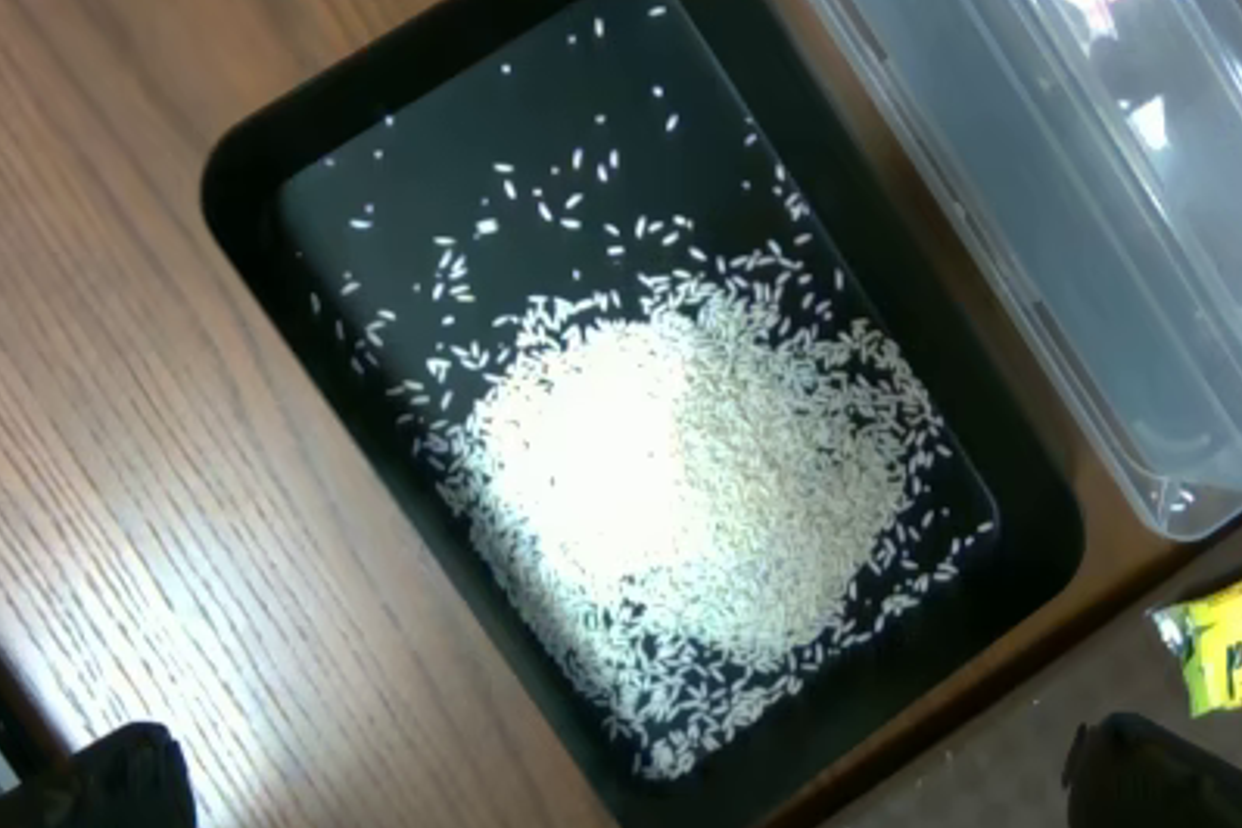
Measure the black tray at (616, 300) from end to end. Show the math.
Actual size ≈ 28.9 cm
Opposite edges: (420, 16), (898, 710)
Size in the image = √((898 − 420)² + (710 − 16)²) = 843 px
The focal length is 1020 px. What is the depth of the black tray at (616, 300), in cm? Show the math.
Depth = focal length × actual size / size in the image = 1020 × 28.9 / 843 = 35.0 cm
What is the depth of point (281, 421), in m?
0.337
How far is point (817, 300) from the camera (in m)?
0.363
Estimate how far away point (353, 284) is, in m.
0.339
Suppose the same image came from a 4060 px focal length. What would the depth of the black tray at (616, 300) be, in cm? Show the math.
Depth = focal length × actual size / size in the image = 4060 × 28.9 / 843 = 139.2 cm
